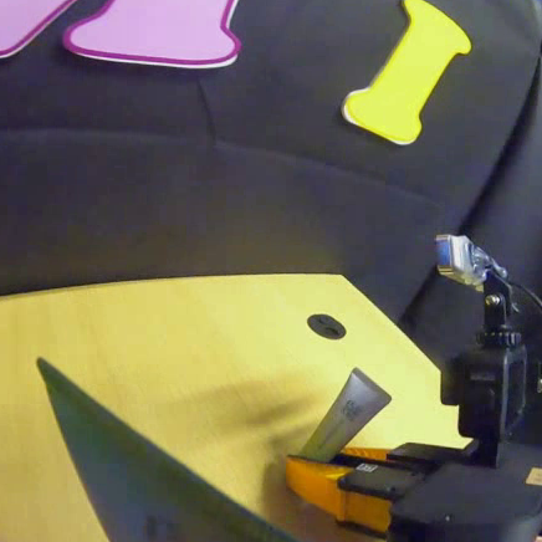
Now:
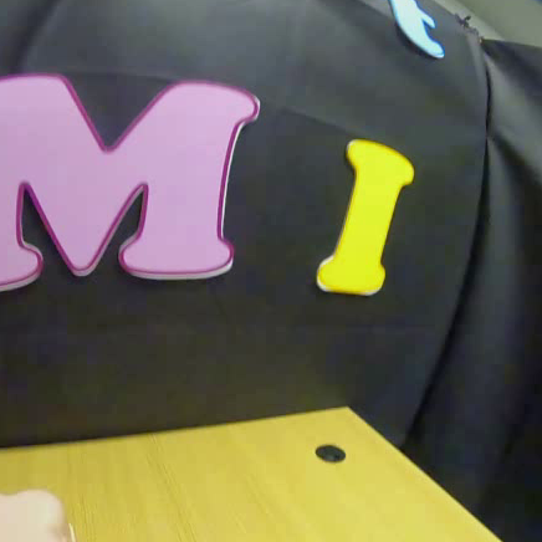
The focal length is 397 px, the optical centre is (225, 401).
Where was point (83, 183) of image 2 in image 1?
out of view
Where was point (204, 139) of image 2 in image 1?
out of view
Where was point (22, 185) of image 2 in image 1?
out of view
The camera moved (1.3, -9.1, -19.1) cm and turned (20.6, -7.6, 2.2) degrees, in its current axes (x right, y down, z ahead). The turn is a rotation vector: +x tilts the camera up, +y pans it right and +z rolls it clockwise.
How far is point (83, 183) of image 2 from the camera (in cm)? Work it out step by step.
Match in image 1: out of view, so can't triangulate
Estimated depth ~ 30.4 cm
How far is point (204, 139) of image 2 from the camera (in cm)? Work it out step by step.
Match in image 1: out of view, so can't triangulate
Estimated depth ~ 31.2 cm
